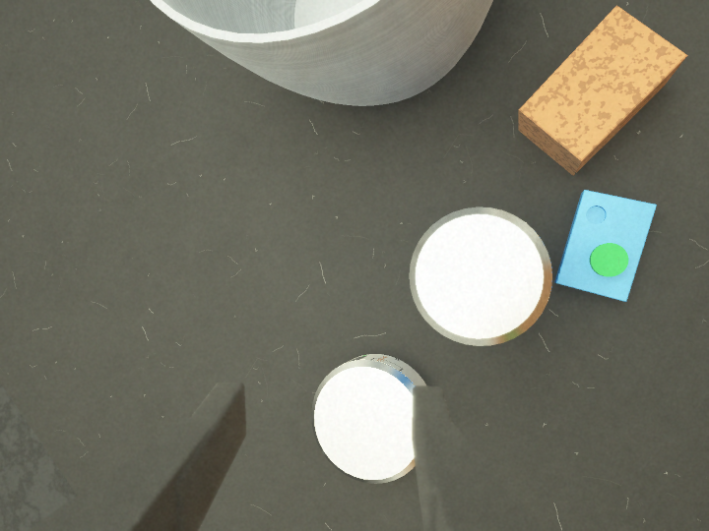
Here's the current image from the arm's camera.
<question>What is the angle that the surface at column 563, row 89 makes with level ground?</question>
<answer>around 0 deg</answer>
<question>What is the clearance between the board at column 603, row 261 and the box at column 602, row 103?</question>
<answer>around 1.3 cm</answer>
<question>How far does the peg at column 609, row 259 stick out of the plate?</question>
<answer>around 0.6 cm</answer>
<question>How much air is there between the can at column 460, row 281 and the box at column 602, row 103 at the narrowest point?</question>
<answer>around 5.2 cm</answer>
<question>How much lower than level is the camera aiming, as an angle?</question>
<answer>around 71 deg</answer>
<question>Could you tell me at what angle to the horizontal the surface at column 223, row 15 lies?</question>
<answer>around 83 deg</answer>
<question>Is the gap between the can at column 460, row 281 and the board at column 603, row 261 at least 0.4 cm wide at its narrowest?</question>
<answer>yes</answer>
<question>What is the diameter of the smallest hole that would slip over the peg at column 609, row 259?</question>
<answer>around 2.1 cm</answer>
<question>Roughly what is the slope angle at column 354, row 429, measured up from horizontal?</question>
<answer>around 0 deg</answer>
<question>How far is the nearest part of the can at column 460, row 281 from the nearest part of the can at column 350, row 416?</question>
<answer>around 5.4 cm</answer>
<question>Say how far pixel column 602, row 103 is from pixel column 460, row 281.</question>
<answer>around 14.5 cm</answer>
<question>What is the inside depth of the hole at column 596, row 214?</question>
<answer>around 0.4 cm</answer>
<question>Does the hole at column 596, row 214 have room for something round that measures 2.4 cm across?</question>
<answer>no</answer>
